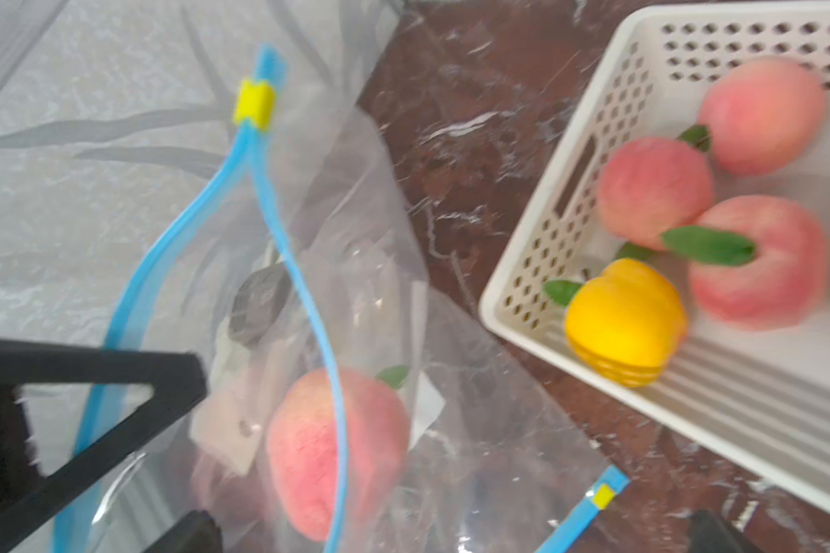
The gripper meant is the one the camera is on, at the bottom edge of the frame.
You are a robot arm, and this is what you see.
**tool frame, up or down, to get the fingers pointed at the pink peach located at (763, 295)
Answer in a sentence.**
To aim directly at the pink peach located at (763, 295), the end effector must shift, in its own frame, down.

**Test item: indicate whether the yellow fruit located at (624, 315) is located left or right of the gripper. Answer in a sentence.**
In this image, the yellow fruit located at (624, 315) sits on the gripper's right.

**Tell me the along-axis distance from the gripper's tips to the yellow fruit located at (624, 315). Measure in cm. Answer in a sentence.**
Along the gripper's pointing direction, the yellow fruit located at (624, 315) lies ahead of the fingertips by 18.4 cm.

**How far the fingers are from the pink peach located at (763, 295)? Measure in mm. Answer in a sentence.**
From the fingertips, the distance to the pink peach located at (763, 295) comes to 244 mm.

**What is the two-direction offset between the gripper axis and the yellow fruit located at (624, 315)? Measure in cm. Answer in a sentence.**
Aligning the claw with the yellow fruit located at (624, 315) in the gripper's frame takes 10.6 cm right and 6.9 cm down.

